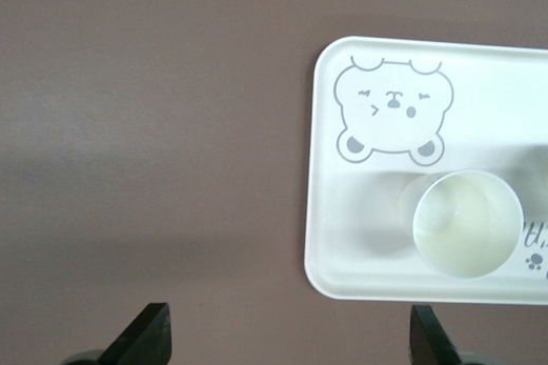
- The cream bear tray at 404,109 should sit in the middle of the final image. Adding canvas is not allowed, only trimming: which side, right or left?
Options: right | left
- left
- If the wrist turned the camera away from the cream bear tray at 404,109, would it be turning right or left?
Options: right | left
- left
